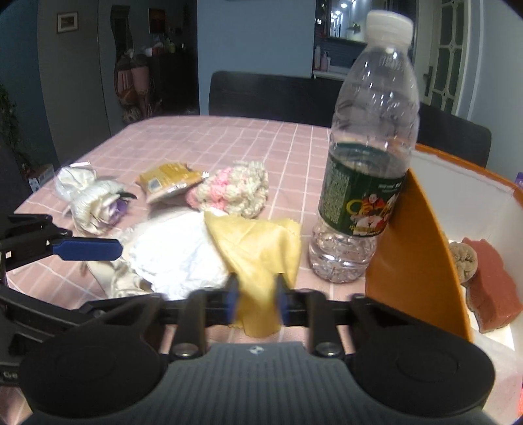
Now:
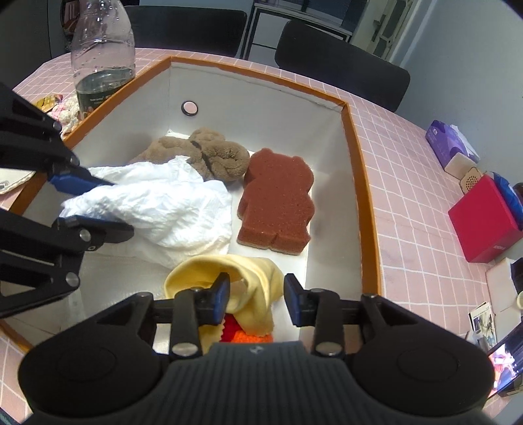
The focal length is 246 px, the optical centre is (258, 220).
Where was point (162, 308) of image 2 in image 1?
on the gripper
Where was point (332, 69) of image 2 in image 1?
[431, 138]
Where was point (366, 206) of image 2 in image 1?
out of view
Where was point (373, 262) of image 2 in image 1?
out of view
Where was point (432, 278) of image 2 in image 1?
out of view
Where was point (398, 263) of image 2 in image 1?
out of view
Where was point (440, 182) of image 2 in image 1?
out of view
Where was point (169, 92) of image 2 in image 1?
hidden
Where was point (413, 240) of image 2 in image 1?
out of view
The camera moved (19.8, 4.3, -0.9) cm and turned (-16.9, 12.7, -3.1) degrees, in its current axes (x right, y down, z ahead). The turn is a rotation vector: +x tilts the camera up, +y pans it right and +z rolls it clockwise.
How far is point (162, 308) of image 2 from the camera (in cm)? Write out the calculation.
Match in image 1: it moves with the camera, so can't triangulate
Depth ≈ 8.5 cm
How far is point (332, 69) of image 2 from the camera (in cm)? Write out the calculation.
Match in image 1: (431, 138)
Lens distortion: too large to triangulate
Depth ≈ 59.9 cm
